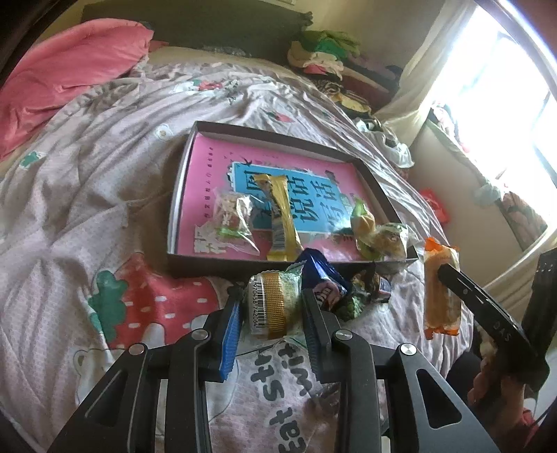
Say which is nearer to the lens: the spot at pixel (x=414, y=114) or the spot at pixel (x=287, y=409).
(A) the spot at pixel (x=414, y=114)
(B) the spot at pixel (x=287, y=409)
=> B
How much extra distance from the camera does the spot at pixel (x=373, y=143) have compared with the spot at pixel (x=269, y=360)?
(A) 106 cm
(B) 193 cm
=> A
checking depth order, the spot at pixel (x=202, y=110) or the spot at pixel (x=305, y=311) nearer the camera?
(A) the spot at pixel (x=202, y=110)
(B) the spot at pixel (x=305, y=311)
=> B
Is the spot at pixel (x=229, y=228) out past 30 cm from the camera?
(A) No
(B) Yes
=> A
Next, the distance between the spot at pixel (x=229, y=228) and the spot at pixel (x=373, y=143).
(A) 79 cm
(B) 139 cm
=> B
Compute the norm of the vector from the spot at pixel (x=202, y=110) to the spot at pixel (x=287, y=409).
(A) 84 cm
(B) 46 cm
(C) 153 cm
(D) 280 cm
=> B
